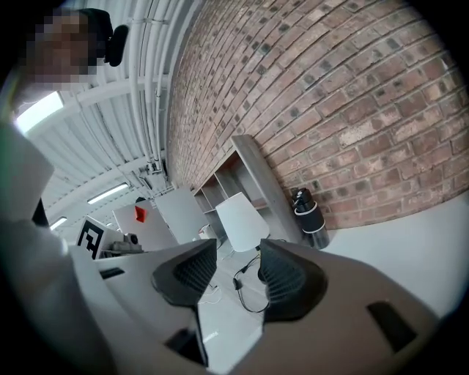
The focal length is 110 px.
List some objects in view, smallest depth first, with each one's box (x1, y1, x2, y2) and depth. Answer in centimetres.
white chair: [215, 193, 270, 252], 34.3 cm
black metal water bottle: [292, 188, 330, 249], 34.5 cm
gray wooden shelf: [193, 135, 302, 243], 63.8 cm
white partition panel: [114, 201, 178, 251], 104.4 cm
white partition panel: [155, 188, 209, 245], 138.5 cm

